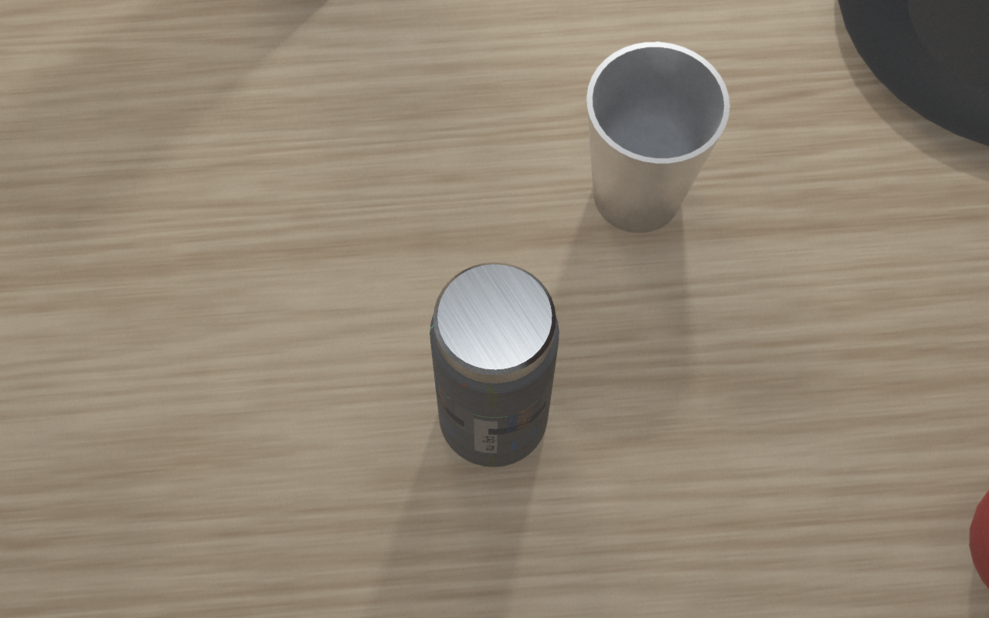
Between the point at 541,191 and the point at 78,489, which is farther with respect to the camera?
the point at 541,191

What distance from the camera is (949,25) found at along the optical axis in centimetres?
81.2

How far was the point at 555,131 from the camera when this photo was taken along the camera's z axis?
78.3cm

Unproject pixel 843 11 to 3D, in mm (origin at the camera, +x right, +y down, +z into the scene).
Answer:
(225, -192, 800)

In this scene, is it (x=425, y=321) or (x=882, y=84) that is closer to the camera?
(x=425, y=321)

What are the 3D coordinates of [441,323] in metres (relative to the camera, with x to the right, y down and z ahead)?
(-0.024, 0.007, 0.570)

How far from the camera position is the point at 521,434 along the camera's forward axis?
2.120ft

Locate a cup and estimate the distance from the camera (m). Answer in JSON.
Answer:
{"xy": [654, 123], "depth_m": 0.741}

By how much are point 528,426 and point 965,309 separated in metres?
0.285

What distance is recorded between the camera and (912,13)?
81.6 cm

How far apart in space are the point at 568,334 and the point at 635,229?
79 mm

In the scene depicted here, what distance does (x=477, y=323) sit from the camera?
570 millimetres

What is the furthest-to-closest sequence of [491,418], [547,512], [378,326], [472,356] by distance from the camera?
[378,326] > [547,512] > [491,418] > [472,356]

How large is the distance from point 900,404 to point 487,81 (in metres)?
0.323

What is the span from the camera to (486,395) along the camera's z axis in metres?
0.581

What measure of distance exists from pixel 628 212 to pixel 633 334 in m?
0.071

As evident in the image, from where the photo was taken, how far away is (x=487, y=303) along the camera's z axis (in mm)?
574

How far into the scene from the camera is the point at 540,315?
0.572 metres
